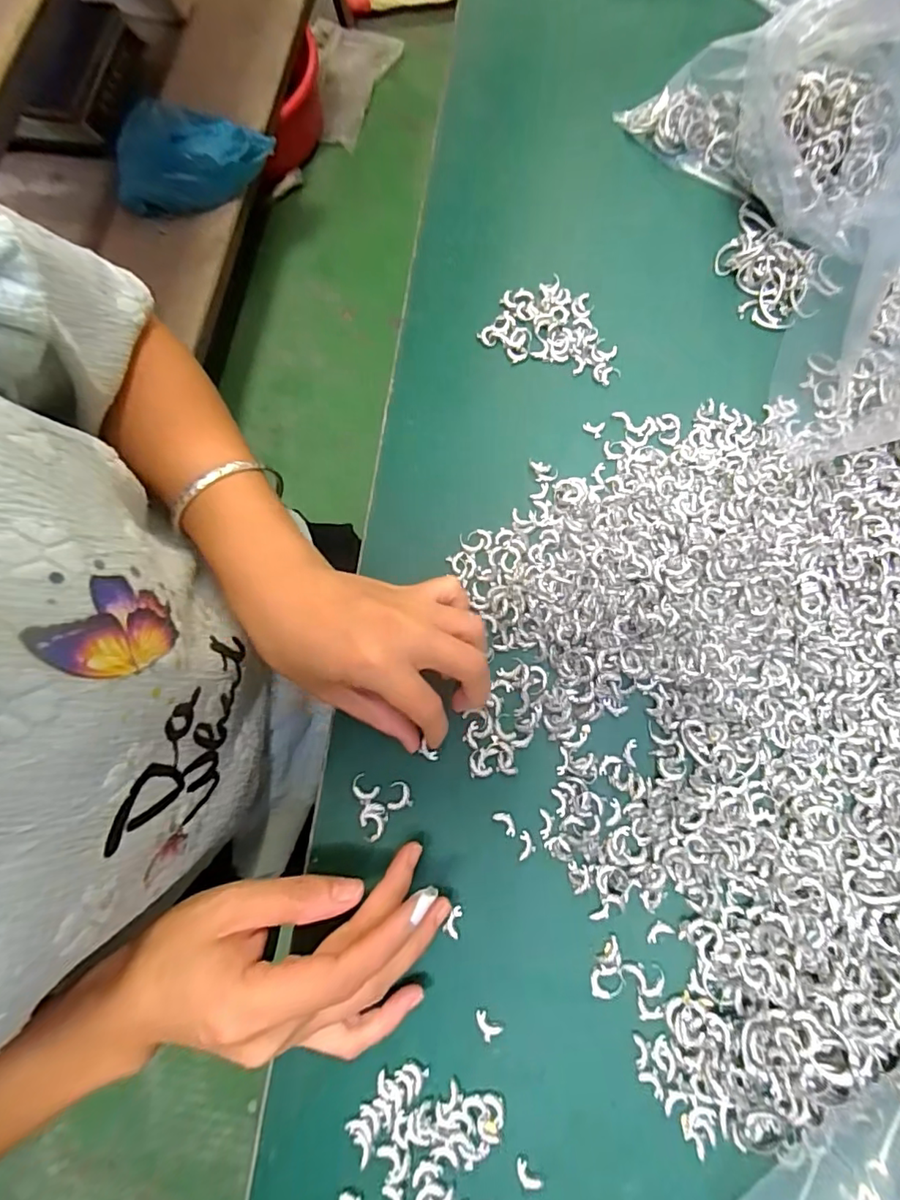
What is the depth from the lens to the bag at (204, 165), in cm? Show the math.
Edges: (114, 153), (272, 153)
True span parallel to the image plane ≈ 29.2 cm
Span in the image = 272 - 114 = 158 px
Focal length ≈ 520 px
Depth = focal length × true span / span in the image = 520 × 29.2 / 158 = 96.1 cm
